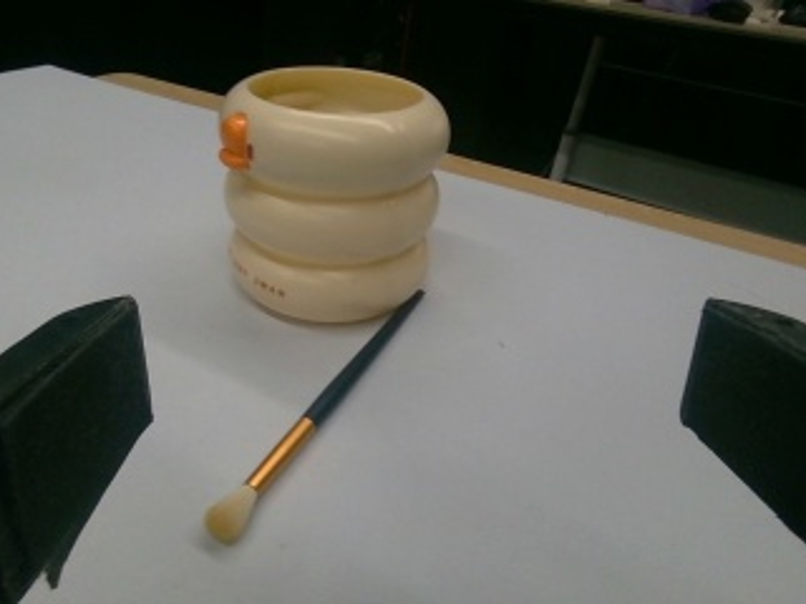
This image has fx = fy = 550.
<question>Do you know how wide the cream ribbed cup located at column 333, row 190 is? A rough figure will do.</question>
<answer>About 9 cm.</answer>
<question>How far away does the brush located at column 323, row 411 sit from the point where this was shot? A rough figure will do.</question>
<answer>About 21 cm.</answer>
